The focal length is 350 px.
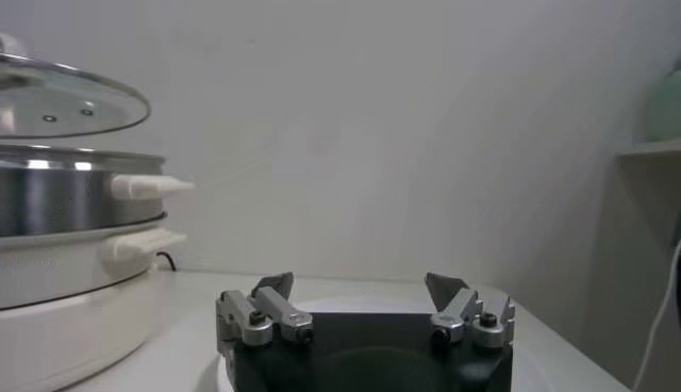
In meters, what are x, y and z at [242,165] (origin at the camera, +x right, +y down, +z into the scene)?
(-0.202, -0.063, 0.688)

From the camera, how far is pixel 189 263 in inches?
27.92

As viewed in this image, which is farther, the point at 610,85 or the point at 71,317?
the point at 610,85

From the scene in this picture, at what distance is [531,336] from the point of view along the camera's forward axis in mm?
478

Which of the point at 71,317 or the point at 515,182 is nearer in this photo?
the point at 71,317

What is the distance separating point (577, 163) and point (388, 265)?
423mm

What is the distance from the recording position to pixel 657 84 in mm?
667

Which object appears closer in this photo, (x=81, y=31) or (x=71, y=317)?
(x=71, y=317)

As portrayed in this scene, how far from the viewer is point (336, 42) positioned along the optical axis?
0.663m

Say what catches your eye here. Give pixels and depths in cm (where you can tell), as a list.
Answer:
- cover [66,98]
- steel basket [65,201]: 29.7 cm

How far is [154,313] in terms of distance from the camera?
0.425 m

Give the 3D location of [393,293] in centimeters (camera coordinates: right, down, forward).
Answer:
(8.8, 17.4, 63.3)

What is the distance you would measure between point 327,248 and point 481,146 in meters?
0.364

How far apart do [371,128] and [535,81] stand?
12.86 inches

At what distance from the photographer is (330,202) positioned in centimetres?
69.1

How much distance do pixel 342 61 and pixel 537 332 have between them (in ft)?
1.832

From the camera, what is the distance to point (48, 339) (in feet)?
0.970

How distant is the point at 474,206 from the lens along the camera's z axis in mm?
690
